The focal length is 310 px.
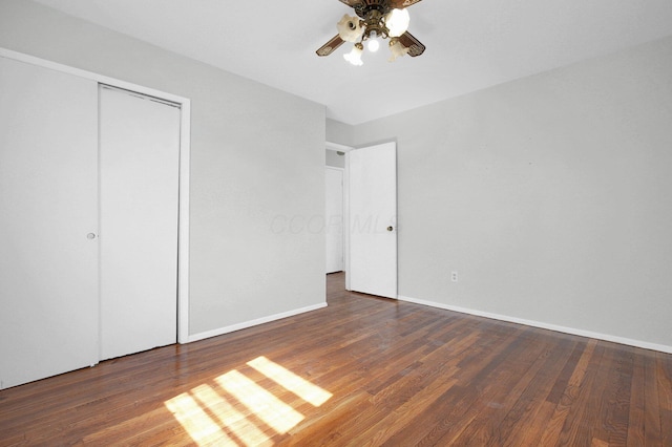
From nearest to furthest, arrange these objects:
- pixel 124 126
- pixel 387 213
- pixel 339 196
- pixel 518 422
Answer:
pixel 518 422 → pixel 124 126 → pixel 387 213 → pixel 339 196

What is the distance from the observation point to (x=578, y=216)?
9.81 ft

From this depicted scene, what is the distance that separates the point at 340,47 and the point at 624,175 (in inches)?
110

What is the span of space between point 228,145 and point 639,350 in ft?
13.7

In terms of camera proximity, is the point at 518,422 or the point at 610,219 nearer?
the point at 518,422

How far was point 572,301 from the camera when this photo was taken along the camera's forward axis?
3.02 meters

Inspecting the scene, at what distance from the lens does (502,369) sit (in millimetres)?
2295

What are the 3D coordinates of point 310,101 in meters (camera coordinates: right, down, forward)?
(-0.32, -1.54, 3.88)

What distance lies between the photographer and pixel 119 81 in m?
2.48

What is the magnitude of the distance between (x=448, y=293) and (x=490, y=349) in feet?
4.09

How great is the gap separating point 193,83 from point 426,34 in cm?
213

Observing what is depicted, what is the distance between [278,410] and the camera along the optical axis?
181cm

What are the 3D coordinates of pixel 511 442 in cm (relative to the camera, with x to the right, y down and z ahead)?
(87, 109, 153)

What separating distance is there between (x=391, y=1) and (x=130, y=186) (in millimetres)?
2397

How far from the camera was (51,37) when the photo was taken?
7.25ft

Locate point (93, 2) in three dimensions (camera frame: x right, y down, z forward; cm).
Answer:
(-169, -155, 215)

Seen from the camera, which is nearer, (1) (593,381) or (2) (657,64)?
(1) (593,381)

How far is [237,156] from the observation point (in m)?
3.20

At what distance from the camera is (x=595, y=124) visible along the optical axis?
2900 millimetres

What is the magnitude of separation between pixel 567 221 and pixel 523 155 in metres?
0.81

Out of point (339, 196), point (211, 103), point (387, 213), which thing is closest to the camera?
point (211, 103)

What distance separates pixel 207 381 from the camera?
2145 mm
